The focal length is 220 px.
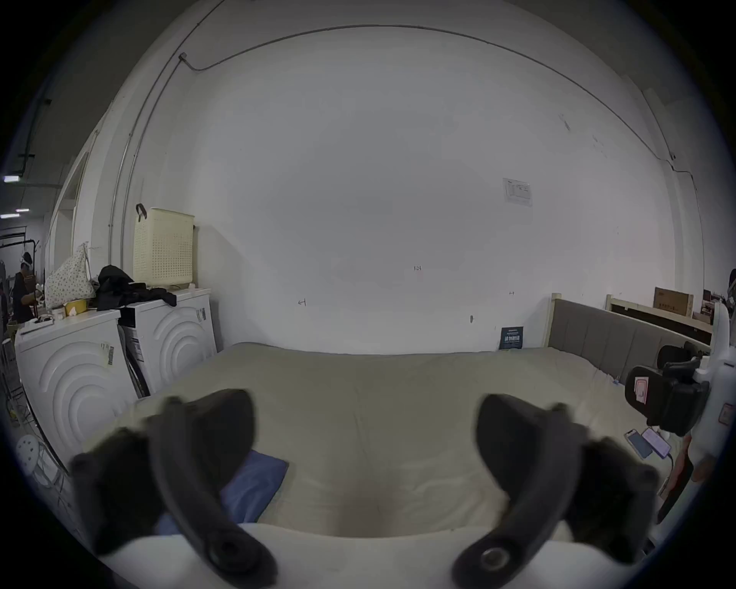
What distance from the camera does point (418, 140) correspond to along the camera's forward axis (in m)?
1.045

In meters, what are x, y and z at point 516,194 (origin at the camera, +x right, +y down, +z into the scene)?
(0.917, -0.629, 1.054)

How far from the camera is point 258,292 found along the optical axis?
3.964 feet

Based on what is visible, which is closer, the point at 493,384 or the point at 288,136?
the point at 493,384

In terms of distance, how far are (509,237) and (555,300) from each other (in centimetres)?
51.1

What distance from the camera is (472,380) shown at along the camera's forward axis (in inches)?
31.77

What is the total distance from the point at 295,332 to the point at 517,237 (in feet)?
4.780

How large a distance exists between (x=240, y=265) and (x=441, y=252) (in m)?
1.192

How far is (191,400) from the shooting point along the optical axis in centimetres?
55.8

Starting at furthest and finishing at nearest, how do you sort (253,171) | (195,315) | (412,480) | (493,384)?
(253,171), (195,315), (493,384), (412,480)

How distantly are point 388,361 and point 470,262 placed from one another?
0.708 m

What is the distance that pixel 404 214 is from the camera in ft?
3.649

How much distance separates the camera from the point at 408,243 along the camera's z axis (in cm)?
113.2

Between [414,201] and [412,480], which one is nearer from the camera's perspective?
[412,480]

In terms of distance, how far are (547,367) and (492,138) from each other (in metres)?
1.388

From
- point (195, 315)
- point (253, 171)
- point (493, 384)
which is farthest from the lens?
point (253, 171)

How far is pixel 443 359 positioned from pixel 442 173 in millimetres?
1027

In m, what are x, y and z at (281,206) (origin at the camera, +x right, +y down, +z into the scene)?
(-0.509, -0.521, 1.136)

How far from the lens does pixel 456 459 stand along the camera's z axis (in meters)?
0.414

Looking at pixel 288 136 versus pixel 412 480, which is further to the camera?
pixel 288 136

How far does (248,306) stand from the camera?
1.223 metres

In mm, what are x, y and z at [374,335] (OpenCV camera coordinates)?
(32, 223, 1199)

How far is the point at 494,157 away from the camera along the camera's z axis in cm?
102.9
